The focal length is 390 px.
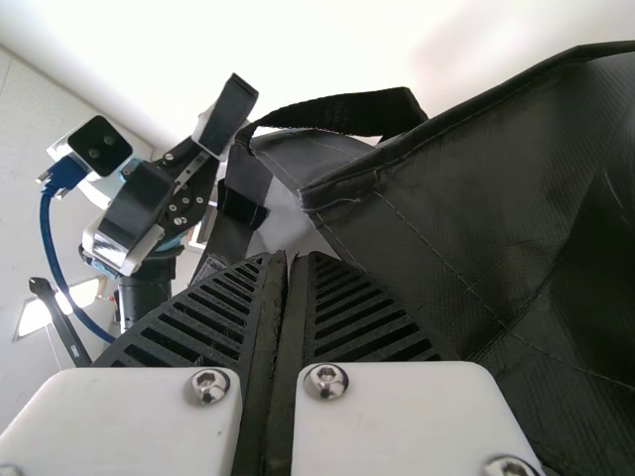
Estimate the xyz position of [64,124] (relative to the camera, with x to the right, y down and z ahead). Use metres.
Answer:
(-1.566, -0.699, 2.385)

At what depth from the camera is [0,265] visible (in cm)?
220.3

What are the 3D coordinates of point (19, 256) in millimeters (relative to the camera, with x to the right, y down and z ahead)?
(-1791, 114, 2310)

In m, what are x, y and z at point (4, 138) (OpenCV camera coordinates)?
(-1.641, -0.518, 2.017)

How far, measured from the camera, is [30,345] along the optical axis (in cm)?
258.3

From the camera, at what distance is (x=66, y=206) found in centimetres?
261.3

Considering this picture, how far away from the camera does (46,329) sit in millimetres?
2635

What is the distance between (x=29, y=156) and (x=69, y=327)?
3.851 ft

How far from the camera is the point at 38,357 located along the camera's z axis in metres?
2.681

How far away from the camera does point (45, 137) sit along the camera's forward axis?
7.429 ft

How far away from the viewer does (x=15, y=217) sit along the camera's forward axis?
2.217m

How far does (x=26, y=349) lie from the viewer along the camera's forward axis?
8.368 ft

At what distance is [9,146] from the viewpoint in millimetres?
2061
